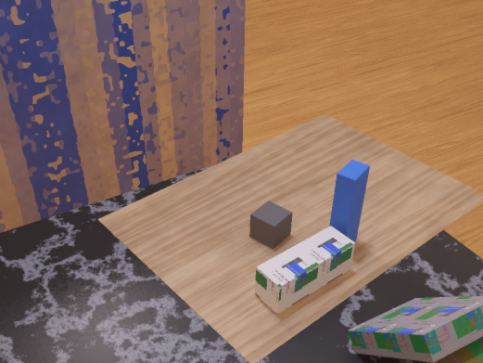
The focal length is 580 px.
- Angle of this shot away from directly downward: 55°
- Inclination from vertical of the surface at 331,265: 0°
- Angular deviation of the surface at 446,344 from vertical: 44°
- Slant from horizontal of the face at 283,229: 90°
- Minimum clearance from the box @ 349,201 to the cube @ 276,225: 61 mm
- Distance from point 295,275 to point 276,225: 115 mm
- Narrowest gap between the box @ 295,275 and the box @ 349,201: 7 mm
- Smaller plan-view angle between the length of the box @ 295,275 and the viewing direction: 51°
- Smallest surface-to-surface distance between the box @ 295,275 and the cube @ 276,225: 55 mm
